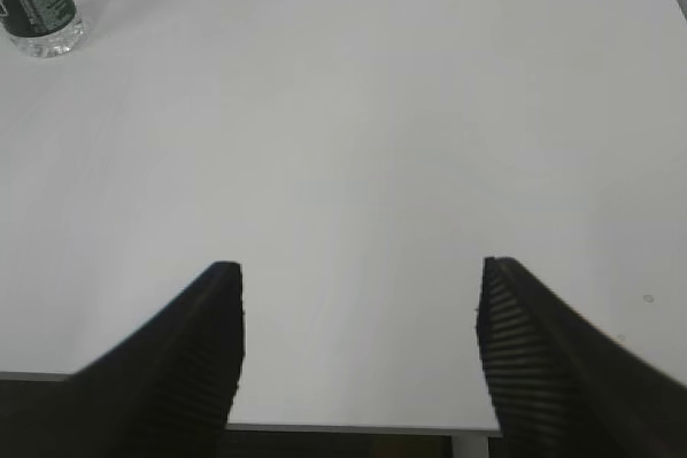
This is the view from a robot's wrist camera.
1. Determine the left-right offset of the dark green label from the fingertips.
left 22.4cm
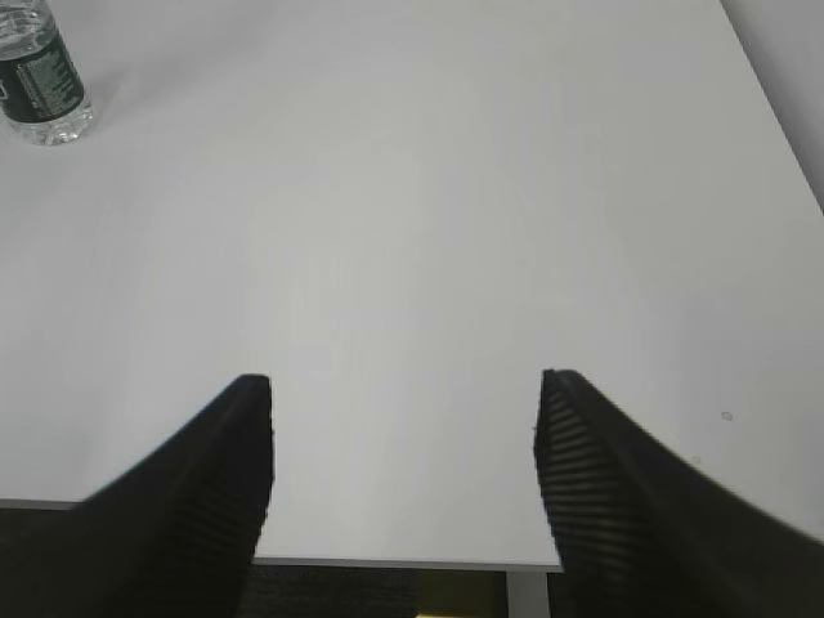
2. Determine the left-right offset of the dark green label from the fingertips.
left 22.4cm
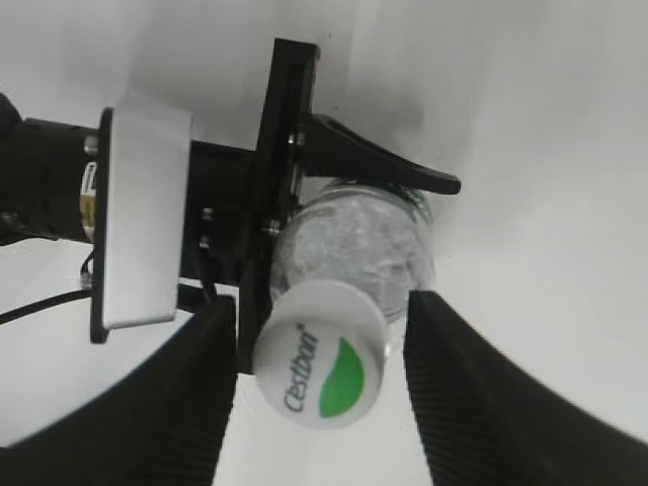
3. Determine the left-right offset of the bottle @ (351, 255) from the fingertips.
right 1.1cm
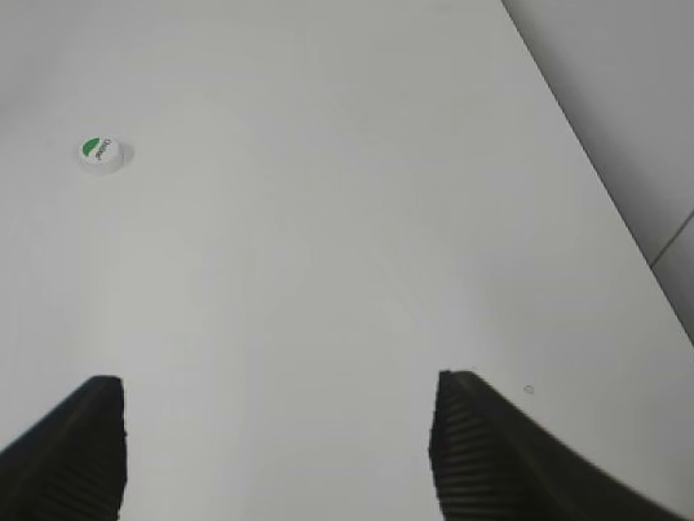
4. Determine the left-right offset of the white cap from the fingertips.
left 11.7cm
